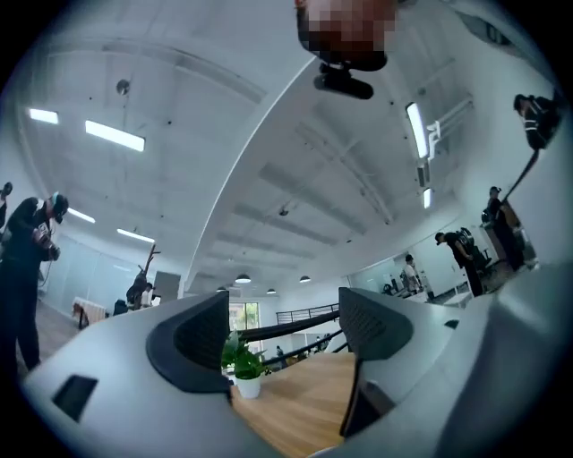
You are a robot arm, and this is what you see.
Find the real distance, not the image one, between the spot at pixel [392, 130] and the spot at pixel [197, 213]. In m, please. 5.342
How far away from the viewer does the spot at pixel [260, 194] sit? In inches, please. 133.2
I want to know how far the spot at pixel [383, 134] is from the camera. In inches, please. 82.9
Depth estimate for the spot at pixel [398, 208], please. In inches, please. 174.1
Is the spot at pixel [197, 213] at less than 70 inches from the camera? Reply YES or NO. NO
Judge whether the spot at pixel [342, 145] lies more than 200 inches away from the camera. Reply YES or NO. NO
